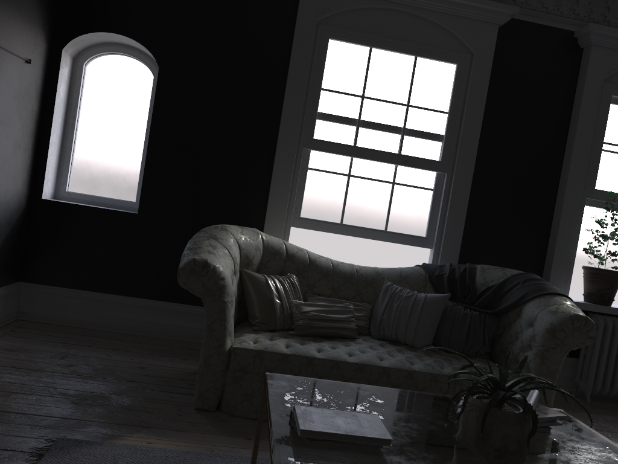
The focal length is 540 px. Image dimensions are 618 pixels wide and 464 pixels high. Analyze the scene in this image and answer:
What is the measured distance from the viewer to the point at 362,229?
4.98m

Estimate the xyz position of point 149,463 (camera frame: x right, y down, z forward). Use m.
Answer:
(-0.76, 1.05, 2.56)

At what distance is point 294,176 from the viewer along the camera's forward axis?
4849 millimetres

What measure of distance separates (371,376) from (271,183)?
2.08m

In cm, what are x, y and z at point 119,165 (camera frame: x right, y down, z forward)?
(-180, -73, 509)

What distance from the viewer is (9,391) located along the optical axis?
3144mm

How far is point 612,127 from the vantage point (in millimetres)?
5165

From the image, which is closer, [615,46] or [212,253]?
[212,253]

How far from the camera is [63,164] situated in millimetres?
4999

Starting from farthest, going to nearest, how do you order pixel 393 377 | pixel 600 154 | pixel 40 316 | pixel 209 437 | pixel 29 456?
pixel 600 154 → pixel 40 316 → pixel 393 377 → pixel 209 437 → pixel 29 456

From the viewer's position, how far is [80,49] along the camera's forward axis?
4.91 metres

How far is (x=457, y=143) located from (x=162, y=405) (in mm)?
3444

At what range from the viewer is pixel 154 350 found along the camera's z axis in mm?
4449

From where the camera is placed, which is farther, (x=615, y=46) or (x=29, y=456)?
(x=615, y=46)

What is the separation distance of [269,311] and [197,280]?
72cm

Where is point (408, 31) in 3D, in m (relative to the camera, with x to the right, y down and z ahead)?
(0.91, -1.93, 4.88)

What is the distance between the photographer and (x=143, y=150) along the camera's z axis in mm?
5065

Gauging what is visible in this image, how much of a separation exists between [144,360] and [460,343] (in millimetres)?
2405

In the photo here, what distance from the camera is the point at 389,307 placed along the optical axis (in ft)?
13.6

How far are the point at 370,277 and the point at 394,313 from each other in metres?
0.45

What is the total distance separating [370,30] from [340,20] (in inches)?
11.5

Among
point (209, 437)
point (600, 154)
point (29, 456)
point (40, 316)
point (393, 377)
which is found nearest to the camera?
point (29, 456)

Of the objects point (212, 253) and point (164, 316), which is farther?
point (164, 316)
